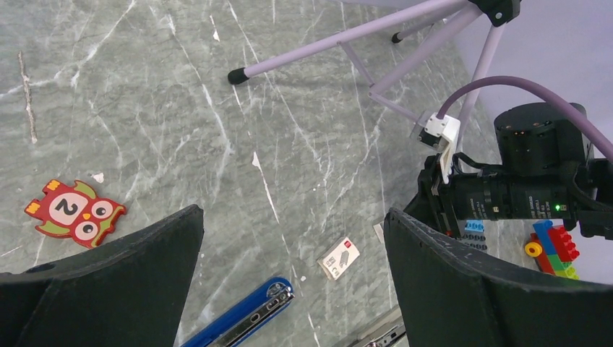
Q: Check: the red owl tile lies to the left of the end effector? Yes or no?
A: Yes.
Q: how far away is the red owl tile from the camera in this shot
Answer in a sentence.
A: From where the picture was taken, the red owl tile is about 29.2 centimetres away.
